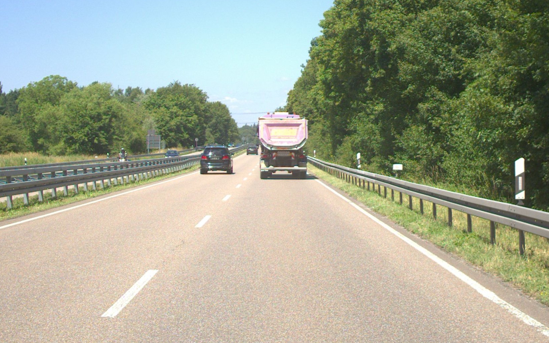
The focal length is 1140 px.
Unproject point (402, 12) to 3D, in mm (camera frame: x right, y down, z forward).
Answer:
(5133, -6329, 45683)

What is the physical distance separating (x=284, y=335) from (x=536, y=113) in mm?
12229

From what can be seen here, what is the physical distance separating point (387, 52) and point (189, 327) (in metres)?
37.3

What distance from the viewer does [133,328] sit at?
9.64 m

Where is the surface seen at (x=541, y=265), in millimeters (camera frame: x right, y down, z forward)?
(3236, 1133, 13867)

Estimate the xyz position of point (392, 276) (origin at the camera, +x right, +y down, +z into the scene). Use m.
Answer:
(1.42, 1.26, 13.82)

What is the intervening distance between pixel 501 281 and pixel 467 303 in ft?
6.68

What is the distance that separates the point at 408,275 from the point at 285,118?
145 feet

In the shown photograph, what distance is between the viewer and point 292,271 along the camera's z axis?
14.1m

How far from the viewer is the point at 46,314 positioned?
10.5m

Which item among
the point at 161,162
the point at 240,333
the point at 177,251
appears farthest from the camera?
the point at 161,162

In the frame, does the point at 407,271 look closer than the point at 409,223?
Yes

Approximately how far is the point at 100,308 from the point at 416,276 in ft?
14.9

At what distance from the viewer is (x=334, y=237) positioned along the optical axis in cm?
1979

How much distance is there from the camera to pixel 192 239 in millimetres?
18990

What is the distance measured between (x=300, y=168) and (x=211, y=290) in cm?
4653

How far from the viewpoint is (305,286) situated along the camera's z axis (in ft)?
41.4

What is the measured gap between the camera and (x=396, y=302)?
11412mm

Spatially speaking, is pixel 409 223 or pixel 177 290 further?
pixel 409 223

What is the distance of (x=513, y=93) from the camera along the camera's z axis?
70.2ft

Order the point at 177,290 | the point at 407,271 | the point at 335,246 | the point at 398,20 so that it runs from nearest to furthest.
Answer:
the point at 177,290 < the point at 407,271 < the point at 335,246 < the point at 398,20

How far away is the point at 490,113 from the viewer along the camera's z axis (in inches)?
846

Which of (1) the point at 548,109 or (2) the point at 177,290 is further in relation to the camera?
(1) the point at 548,109
